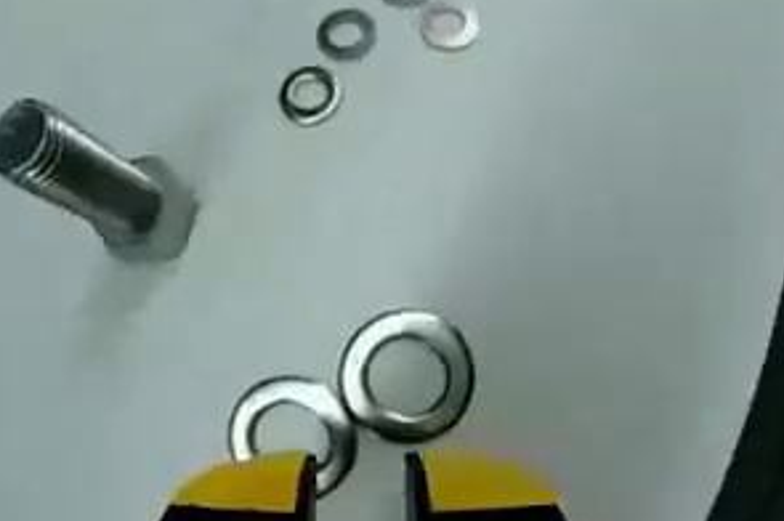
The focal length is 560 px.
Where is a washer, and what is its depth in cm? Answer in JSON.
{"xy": [407, 325], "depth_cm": 15.4}
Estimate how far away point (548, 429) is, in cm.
14.1
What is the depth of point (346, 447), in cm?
14.7
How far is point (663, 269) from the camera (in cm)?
14.8
